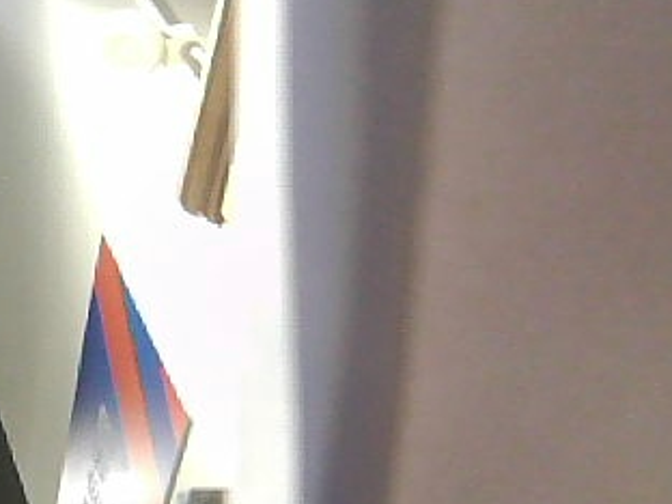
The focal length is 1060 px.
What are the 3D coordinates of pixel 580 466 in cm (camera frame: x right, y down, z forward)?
(5.8, 5.1, 25.7)

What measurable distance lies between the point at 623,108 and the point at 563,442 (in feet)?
0.263

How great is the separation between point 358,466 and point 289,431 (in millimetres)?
166

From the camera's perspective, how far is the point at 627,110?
25.9 centimetres

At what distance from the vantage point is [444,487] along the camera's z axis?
306 mm

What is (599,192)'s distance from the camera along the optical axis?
0.830 feet

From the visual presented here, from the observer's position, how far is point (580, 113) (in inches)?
10.56

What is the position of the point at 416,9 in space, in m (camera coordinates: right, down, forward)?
(0.021, -0.064, 0.290)

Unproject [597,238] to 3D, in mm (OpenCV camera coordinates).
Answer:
(61, -3, 259)

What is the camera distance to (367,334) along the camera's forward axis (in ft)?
0.914

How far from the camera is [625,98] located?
10.28 inches

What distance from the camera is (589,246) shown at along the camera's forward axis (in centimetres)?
26.2

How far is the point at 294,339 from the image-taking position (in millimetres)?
196

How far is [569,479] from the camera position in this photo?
255 mm

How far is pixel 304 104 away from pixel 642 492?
124 mm

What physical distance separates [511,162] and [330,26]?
93 millimetres

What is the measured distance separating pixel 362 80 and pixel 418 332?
12.4cm

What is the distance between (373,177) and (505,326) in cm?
5.6
